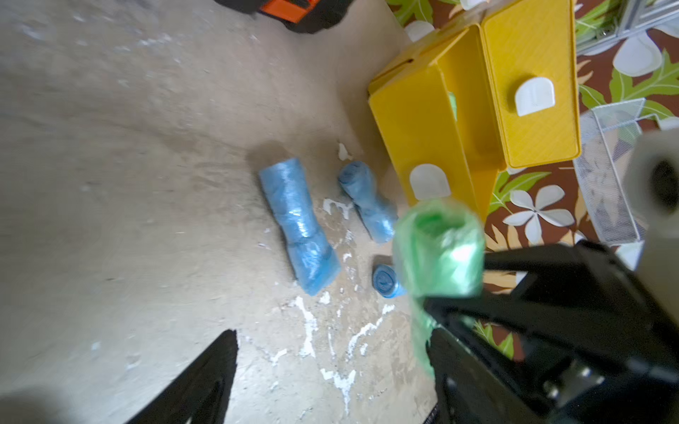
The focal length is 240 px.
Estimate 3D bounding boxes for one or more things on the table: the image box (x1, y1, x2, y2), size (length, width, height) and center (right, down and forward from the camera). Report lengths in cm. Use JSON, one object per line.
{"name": "blue plastic bottle", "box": [259, 158, 341, 296], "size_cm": [10.2, 3.0, 3.7], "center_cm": [-3.9, 1.3, 20.2]}

